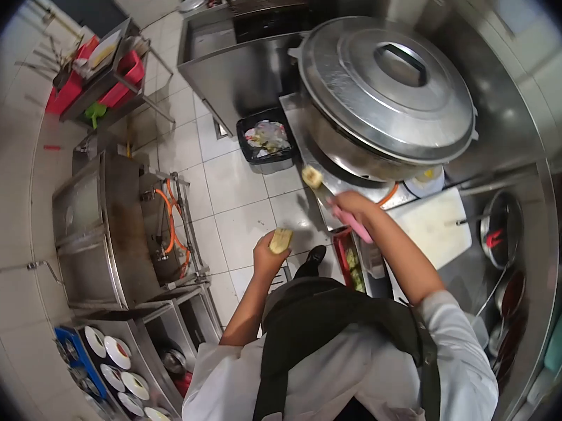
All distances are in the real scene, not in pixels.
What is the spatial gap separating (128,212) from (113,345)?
0.586 metres

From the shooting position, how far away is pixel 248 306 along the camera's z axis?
43.1cm

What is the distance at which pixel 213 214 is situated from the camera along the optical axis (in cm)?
143.8

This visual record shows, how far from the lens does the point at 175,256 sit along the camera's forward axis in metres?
1.417

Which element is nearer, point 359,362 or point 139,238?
point 359,362

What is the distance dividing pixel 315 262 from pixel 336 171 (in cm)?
69.2

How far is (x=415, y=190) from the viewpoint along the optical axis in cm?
72.6

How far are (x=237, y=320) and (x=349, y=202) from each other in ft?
1.134

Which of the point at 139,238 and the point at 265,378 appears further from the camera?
the point at 139,238

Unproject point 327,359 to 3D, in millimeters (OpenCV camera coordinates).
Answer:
(51, 165, 196)

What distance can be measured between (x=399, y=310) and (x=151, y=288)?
909 mm

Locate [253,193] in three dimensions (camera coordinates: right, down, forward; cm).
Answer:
(-18.6, -11.2, 143.3)

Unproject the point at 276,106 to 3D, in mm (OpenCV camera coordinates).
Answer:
(-26, -559, 1066)

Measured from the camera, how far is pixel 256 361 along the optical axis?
0.205 metres

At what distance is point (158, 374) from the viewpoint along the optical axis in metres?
0.584

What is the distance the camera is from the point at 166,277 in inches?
54.13

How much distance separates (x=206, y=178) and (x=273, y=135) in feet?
2.033

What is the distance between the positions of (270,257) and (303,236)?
858mm

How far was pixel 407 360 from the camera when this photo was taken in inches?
6.48

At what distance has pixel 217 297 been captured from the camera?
1381mm
